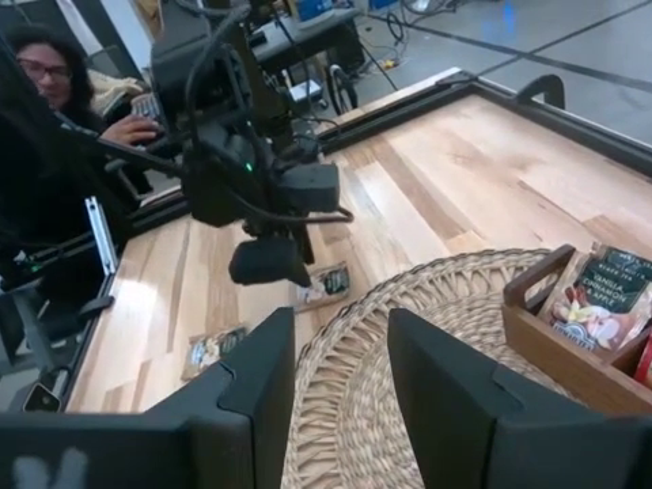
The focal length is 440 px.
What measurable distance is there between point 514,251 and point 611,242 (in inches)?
3.41

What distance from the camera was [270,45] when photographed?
46.24 inches

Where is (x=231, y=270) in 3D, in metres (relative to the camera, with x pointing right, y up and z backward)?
(-0.092, -0.026, -0.423)

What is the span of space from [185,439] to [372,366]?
0.39 meters

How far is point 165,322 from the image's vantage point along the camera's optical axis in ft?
1.91

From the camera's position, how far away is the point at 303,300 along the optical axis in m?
0.52

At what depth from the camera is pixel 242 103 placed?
1.215 ft

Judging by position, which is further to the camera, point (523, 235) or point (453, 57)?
point (453, 57)

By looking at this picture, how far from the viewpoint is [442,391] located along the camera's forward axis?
0.248ft

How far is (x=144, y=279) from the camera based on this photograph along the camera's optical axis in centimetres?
69.4

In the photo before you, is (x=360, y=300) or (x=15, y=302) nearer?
(x=360, y=300)

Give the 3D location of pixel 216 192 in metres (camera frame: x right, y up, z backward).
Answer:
(-0.088, 0.042, -0.348)

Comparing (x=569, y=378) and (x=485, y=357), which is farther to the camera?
(x=569, y=378)

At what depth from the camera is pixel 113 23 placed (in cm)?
401.8

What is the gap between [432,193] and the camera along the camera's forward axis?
612 mm

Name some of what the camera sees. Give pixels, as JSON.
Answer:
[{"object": "person", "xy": [35, 150]}]

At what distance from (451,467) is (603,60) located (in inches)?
134.72

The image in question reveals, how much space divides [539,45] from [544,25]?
0.46m
